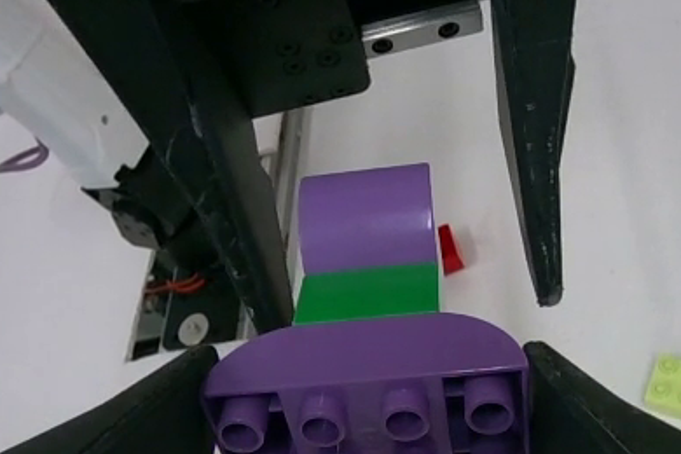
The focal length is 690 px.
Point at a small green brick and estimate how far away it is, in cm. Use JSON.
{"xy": [402, 290], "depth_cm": 15.2}
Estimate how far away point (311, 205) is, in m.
0.164
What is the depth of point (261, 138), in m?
0.688
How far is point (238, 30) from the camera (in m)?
0.177
